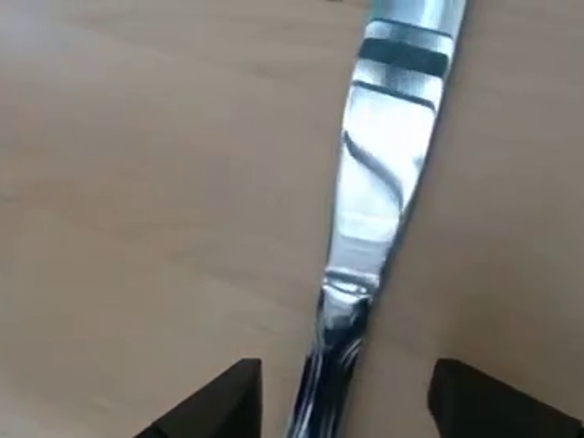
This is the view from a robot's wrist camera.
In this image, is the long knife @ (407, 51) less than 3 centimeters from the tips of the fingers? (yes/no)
no

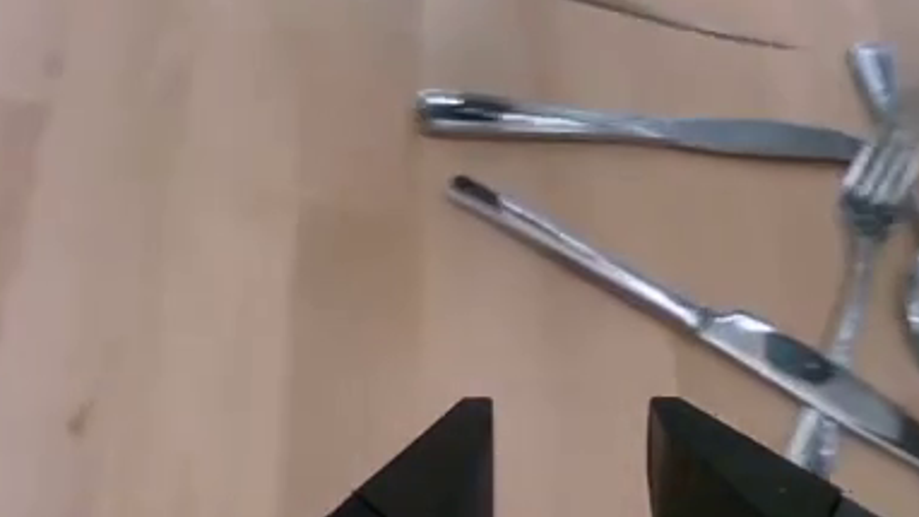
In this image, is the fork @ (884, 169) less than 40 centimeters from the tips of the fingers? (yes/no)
yes

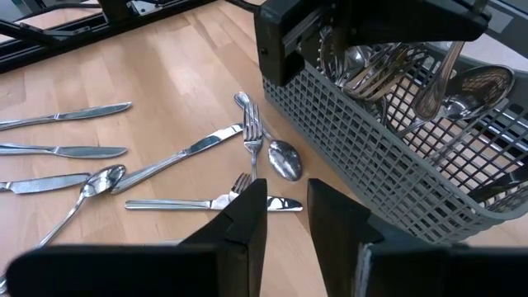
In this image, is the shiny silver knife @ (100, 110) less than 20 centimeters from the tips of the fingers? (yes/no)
no

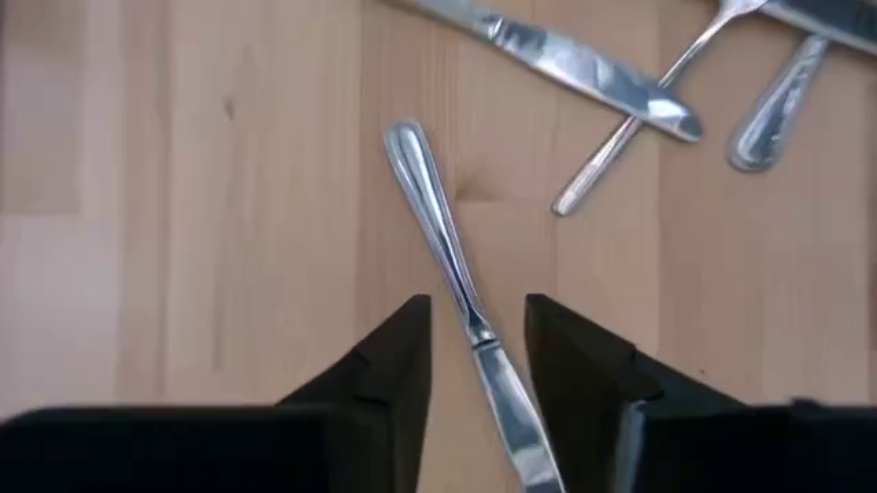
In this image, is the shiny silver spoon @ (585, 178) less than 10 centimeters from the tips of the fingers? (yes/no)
no

